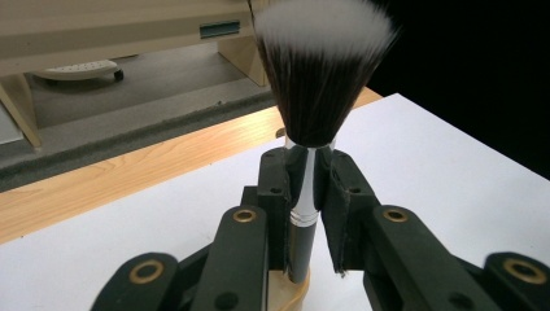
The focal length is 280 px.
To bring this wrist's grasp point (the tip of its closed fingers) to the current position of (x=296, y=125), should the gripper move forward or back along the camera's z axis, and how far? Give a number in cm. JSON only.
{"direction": "back", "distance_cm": 3.7}

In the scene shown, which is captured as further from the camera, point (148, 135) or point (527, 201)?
point (148, 135)

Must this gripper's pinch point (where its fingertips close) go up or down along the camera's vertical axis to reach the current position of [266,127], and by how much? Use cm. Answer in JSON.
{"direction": "up", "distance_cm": 5.3}

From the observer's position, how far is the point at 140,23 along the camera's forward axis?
1.173 m

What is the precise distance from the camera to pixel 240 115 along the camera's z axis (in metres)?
1.519

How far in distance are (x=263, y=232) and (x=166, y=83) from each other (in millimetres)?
1808

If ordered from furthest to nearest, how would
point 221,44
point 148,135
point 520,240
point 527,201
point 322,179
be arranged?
point 221,44, point 148,135, point 527,201, point 520,240, point 322,179

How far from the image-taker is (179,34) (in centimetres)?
129.1

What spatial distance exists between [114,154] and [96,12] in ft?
1.872

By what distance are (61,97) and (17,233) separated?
154.7cm

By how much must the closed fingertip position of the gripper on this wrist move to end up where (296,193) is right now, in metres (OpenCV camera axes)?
(-0.003, 0.005, -0.022)

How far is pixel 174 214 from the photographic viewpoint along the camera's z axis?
1.003 feet

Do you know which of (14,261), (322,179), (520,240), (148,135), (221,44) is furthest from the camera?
(221,44)

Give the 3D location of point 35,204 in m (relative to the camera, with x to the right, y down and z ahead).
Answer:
(-0.275, 0.056, 0.320)

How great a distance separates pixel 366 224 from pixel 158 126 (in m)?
1.462

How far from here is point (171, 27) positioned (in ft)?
4.108

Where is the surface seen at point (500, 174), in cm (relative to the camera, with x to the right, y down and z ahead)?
(32.2, 2.7, 40.0)

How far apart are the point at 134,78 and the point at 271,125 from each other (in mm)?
1553

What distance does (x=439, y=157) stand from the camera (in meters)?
0.418

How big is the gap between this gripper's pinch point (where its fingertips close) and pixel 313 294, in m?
0.188

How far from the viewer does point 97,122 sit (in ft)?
4.512

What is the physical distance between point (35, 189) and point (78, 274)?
153mm

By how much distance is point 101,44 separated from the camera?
1142mm

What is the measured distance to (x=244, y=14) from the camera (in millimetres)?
1404

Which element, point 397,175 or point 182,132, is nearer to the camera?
point 397,175

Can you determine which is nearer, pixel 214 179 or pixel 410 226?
pixel 410 226

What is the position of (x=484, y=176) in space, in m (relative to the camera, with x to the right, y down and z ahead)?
(0.295, 0.030, 0.394)
